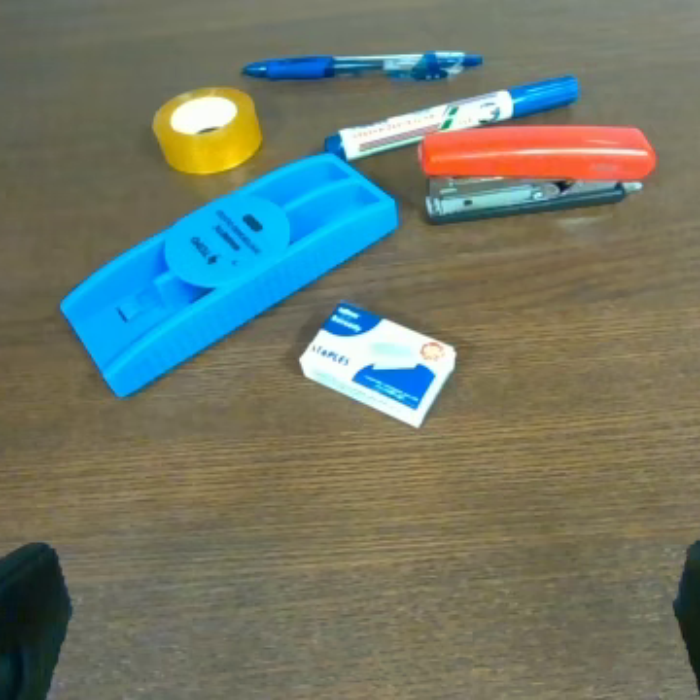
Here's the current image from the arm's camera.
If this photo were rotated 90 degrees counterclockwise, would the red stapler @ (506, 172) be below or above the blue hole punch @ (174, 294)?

above

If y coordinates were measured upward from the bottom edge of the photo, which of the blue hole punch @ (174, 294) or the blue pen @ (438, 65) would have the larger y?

the blue pen

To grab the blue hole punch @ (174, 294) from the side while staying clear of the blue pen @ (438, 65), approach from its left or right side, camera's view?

left

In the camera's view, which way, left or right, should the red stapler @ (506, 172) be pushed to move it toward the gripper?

left

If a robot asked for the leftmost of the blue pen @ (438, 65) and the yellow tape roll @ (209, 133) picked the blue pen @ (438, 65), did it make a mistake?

yes

